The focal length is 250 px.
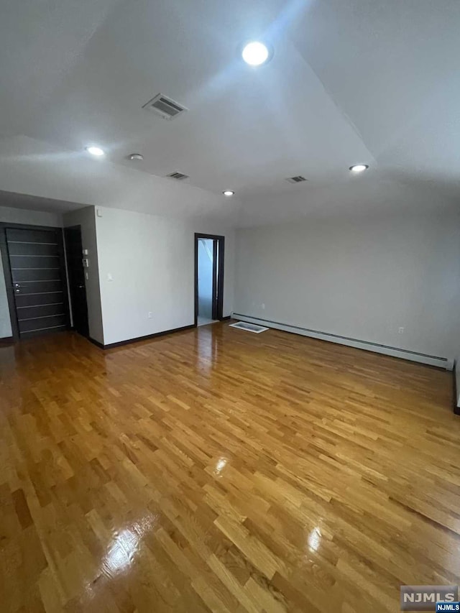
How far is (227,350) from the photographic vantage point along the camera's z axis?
427cm

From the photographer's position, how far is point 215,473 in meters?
1.82

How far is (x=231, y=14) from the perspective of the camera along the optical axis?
1.03 metres

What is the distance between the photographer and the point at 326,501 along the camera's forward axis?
5.37 feet

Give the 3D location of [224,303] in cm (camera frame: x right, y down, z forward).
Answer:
(-13, -7, 617)

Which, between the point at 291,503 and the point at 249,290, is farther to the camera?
the point at 249,290

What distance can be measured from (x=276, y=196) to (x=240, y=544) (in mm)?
4221

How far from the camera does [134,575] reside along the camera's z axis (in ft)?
3.98

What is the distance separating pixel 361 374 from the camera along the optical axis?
139 inches

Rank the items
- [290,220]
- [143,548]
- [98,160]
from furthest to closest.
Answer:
[290,220]
[98,160]
[143,548]

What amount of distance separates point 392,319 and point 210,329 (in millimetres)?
3426

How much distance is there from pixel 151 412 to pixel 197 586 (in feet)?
4.91

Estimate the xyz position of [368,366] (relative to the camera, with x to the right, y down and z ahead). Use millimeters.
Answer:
(2099, 916, 3773)

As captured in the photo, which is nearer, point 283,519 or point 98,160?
point 283,519

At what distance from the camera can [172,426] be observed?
2.31 m

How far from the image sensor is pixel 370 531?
1458 millimetres

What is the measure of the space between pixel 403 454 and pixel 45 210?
20.1 ft

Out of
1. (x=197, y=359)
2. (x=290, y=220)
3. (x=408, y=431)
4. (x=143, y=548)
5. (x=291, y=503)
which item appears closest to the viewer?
(x=143, y=548)

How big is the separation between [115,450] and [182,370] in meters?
1.49

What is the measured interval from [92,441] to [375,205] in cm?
466

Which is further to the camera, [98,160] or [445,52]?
[98,160]

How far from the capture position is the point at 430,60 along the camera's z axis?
3.75 ft

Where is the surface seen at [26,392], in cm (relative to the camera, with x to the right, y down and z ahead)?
(-233, 98, 285)
